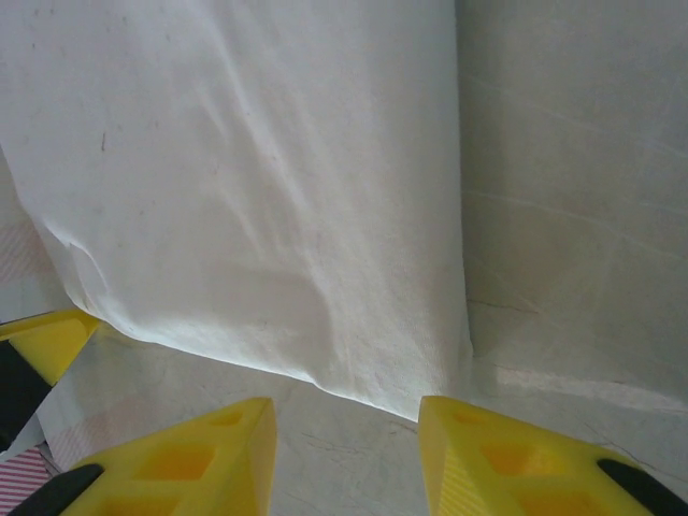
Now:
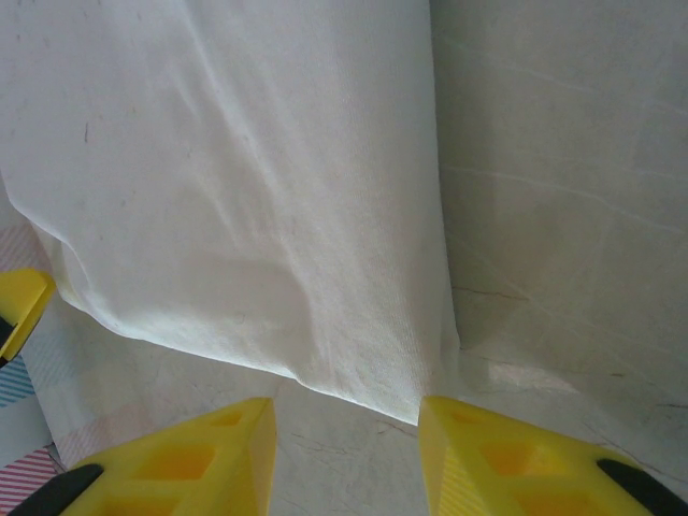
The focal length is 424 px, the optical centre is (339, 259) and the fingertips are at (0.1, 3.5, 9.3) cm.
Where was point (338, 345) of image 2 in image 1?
[358, 352]
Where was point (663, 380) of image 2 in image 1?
[659, 386]
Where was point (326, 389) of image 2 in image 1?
[344, 393]
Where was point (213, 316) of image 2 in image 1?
[234, 323]
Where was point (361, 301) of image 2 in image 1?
[384, 313]
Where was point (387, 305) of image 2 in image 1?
[410, 318]
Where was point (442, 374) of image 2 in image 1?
[458, 380]
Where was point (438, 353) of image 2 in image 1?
[456, 361]
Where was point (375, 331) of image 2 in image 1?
[397, 340]
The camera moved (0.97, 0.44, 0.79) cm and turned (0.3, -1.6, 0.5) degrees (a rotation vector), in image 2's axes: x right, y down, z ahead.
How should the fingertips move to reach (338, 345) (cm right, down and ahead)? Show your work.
Same point in image 1: (358, 352)
Lens distortion: small
Without the rotation = (358, 352) rotated by (-0.3, 1.6, -0.5) degrees = (371, 354)
Shift in x = 371 - 338 = 33 px
Pixels from centre = 371 - 339 = 32 px
Depth = (focal length · move right - pixels from centre · move ahead) / shift = (424 · 0.97 - 32 · 0.79) / 33 = (411.28 - 25.28) / 33 = 386 / 33 = 11.7 cm
Right of the camera = (x - centre x) · depth / focal length = (338 - 339) · 11.7 / 424 = 0.0 cm
Down from the camera = (y - centre y) · depth / focal length = (345 - 259) · 11.7 / 424 = 2.4 cm
Offset = (right, down, depth) - fingertips = (0.0, 2.4, 11.7) - (0.1, 3.5, 9.3) = (-0.1, -1.1, 2.4) cm
Is that point where the fingertips would close? no
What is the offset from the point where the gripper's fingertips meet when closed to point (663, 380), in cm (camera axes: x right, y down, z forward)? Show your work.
Same point in image 1: (659, 386)
Lens distortion: small
Without the rotation = (659, 386) rotated by (-0.3, 1.6, -0.5) degrees = (680, 388)
Shift in x = 680 - 663 = 17 px
Pixels from centre = 680 - 339 = 341 px
Depth = (focal length · move right - pixels from centre · move ahead) / shift = (424 · 0.97 - 341 · 0.79) / 17 = (411.28 - 269.39) / 17 = 141.89 / 17 = 8.3 cm
Right of the camera = (x - centre x) · depth / focal length = (663 - 339) · 8.3 / 424 = 6.3 cm
Down from the camera = (y - centre y) · depth / focal length = (380 - 259) · 8.3 / 424 = 2.4 cm
Offset = (right, down, depth) - fingertips = (6.3, 2.4, 8.3) - (0.1, 3.5, 9.3) = (6.2, -1.1, -1.0) cm
Is that point where the fingertips would close? no
